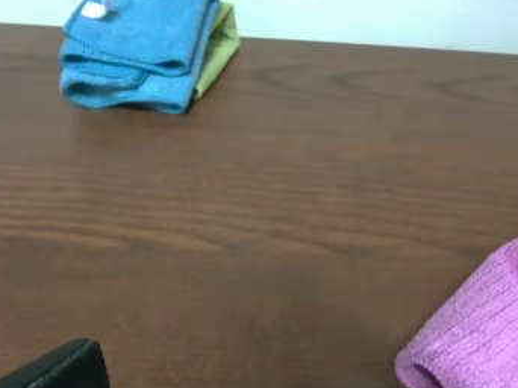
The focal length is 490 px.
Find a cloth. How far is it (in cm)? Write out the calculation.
Position in the image: (134, 50)
Endpoints: (66, 39), (205, 49)
Size in pixels = sqrt((205 - 66)**2 + (49 - 39)**2) = 139 px
Physical size ~ 11.9 cm
Depth = focal length * physical size / size in pixels = 490 * 11.9 / 139 = 41.9 cm
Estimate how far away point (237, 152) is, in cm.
41.4
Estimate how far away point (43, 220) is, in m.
0.336
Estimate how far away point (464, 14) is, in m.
0.605
